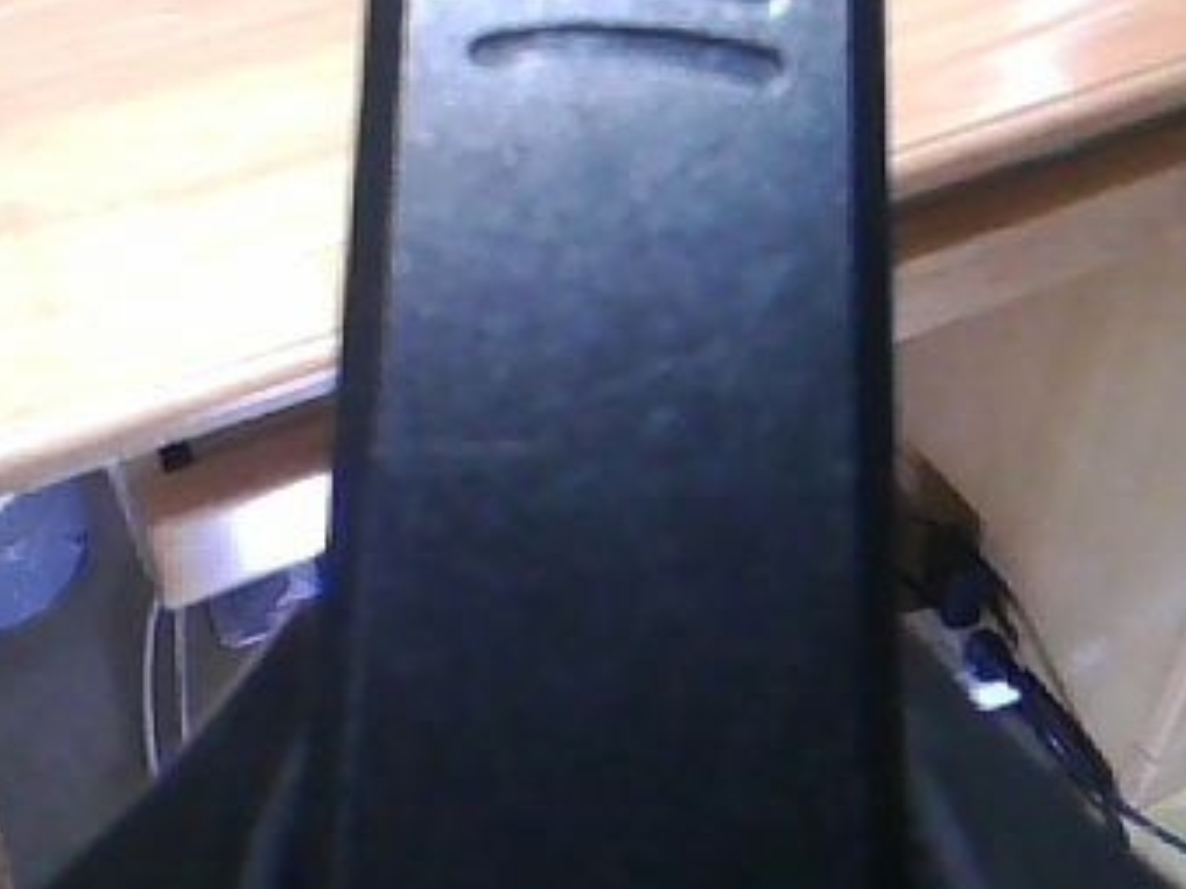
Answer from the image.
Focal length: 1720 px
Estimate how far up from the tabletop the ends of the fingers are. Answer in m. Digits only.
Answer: 0.28
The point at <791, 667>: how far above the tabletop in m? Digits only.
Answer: 0.31
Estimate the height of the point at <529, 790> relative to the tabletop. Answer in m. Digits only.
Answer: 0.31
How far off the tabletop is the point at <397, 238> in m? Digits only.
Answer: 0.32
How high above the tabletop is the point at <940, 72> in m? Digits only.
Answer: 0.00
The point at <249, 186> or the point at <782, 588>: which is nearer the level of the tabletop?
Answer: point at <249, 186>
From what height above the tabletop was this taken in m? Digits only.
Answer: 0.39
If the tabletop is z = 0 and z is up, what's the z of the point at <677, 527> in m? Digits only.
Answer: 0.31
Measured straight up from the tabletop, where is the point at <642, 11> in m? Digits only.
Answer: 0.33
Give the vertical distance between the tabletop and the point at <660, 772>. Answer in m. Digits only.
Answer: 0.31
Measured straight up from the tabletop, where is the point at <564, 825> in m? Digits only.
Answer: 0.31
